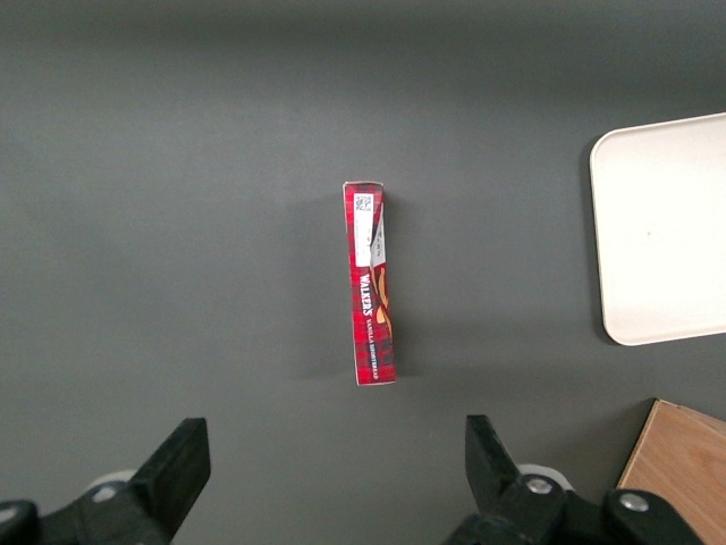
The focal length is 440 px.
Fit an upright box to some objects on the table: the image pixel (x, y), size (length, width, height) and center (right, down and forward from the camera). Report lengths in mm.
- red plaid shortbread box: [363, 201]; [213, 40, 109]; [7, 11, 498] mm

